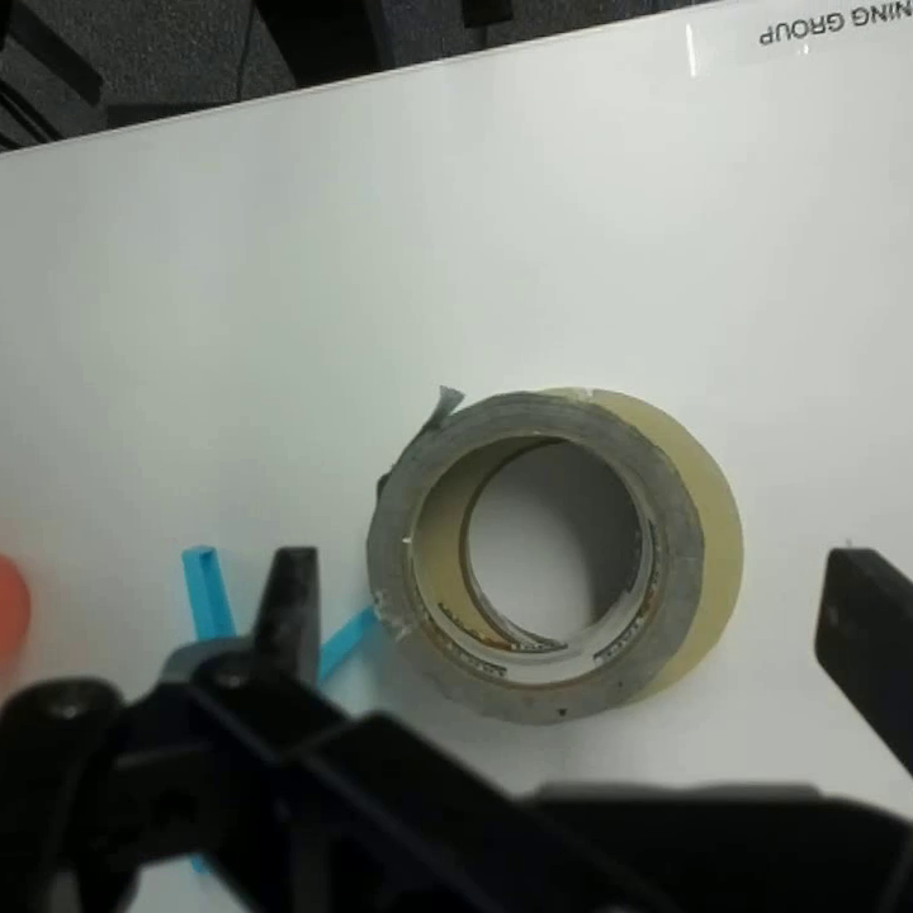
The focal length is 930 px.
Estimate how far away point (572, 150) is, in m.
0.343
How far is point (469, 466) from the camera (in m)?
0.297
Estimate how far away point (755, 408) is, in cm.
33.9
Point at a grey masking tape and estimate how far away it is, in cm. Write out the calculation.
Pixel: (525, 676)
Endpoints: (554, 389), (554, 722)
Size in the image = 722 - 389 = 333 px
Physical size ≈ 10.0 cm
Depth = focal length * physical size / size in the image = 930 * 10.0 / 333 = 27.9 cm
